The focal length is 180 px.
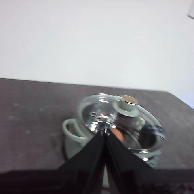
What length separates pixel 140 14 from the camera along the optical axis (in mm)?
854

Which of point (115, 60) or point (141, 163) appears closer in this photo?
point (141, 163)

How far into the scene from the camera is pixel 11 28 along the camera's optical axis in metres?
0.679

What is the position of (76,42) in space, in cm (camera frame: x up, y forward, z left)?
(23.9, 80.5, 8.8)

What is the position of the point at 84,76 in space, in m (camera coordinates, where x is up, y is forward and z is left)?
(0.104, 0.915, 0.063)

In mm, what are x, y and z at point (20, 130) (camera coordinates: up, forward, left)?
(-93, 529, 216)

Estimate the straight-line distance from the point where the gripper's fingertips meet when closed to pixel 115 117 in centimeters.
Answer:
34.6

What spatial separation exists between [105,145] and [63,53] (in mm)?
745

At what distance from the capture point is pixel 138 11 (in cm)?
83.9

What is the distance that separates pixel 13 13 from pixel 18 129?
0.409 m

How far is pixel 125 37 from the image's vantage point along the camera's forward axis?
88.7 cm

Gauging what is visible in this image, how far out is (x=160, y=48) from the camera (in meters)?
1.009

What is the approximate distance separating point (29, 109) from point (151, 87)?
2.584 feet

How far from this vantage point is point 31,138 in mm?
513

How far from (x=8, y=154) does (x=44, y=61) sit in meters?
0.452

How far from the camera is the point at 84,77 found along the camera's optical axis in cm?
91.9

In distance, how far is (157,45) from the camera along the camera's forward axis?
0.990m

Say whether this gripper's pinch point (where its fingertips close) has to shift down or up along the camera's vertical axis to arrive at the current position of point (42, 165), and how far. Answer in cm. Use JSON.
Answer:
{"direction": "down", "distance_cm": 13.7}

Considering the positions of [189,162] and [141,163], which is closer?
[141,163]

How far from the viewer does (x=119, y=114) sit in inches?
17.69

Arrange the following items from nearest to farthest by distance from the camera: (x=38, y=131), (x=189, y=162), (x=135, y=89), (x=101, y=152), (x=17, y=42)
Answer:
(x=101, y=152), (x=38, y=131), (x=189, y=162), (x=17, y=42), (x=135, y=89)

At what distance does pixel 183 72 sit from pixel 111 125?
90.3 centimetres

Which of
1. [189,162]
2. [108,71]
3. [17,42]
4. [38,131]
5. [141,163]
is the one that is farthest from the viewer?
[108,71]

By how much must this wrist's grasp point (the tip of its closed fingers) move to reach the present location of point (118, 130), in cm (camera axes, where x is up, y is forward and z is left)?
(-6.7, 38.3, -5.4)

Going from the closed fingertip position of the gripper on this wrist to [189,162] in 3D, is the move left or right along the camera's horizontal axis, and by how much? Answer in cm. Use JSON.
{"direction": "right", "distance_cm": 30.4}

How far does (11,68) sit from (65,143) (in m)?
0.444

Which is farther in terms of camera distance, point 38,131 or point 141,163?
point 38,131
